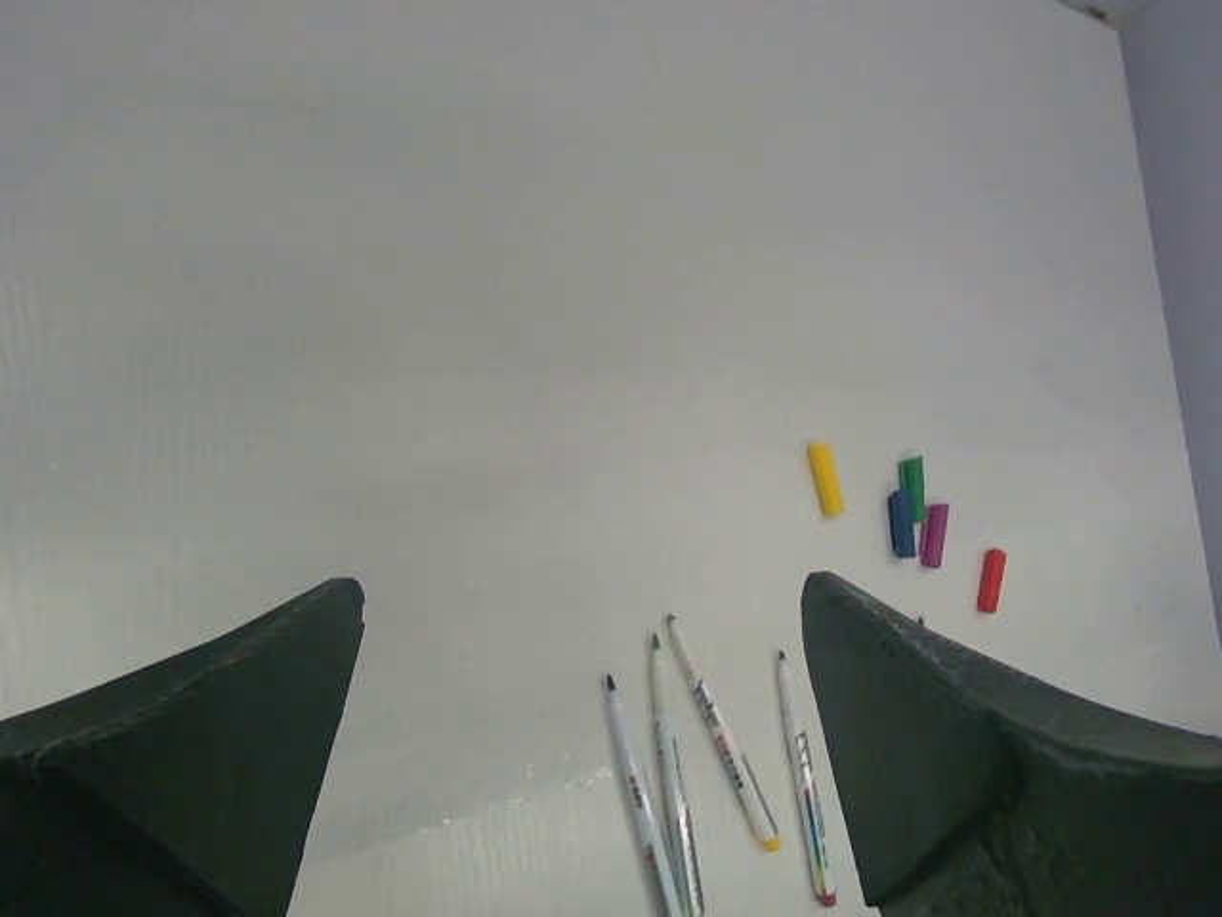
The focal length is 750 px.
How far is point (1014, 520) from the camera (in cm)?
52.1
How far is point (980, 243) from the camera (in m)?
0.540
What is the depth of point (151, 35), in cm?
27.3
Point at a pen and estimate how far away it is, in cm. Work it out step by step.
Pixel: (736, 765)
Edges: (666, 617), (775, 849)
Apparent size = sqrt((775 - 666)^2 + (849 - 617)^2) = 256 px
Real size ≈ 12.9 cm
Depth = focal length * real size / apparent size = 750 * 12.9 / 256 = 37.8 cm
